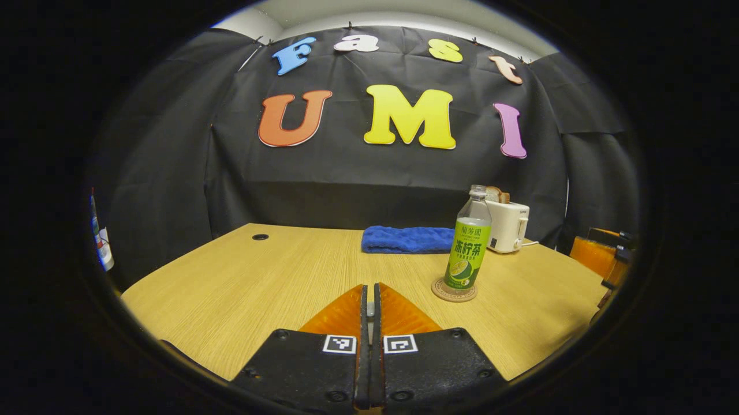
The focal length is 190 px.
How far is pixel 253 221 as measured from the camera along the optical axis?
63.6 cm

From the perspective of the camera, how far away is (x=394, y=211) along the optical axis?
0.632 meters

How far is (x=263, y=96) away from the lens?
559 mm

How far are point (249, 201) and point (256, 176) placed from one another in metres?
0.114

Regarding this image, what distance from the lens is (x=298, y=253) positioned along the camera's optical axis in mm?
424

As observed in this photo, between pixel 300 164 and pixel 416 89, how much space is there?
0.565 m

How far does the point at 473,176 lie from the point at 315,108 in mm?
667

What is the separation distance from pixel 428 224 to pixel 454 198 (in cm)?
14.6

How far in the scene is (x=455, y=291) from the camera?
0.255 metres

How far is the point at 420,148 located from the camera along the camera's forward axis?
1.962 feet

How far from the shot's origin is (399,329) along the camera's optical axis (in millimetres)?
81

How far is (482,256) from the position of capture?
23.4 cm

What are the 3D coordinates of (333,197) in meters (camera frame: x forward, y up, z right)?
(0.622, 0.055, -0.115)

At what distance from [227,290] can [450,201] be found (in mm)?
705

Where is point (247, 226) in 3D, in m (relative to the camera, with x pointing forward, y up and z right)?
(0.595, -0.063, -0.455)

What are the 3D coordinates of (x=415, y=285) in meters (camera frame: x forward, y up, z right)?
(0.308, -0.155, 0.090)

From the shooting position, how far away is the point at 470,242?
0.230m

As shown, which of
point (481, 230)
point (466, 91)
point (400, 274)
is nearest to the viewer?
point (481, 230)

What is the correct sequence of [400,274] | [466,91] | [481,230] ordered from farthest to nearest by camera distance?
[466,91]
[400,274]
[481,230]

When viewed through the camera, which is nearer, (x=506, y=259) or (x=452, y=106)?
(x=506, y=259)

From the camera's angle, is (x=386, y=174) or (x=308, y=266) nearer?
(x=308, y=266)

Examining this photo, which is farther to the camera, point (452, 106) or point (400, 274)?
point (452, 106)

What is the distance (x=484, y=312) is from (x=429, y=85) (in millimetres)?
846
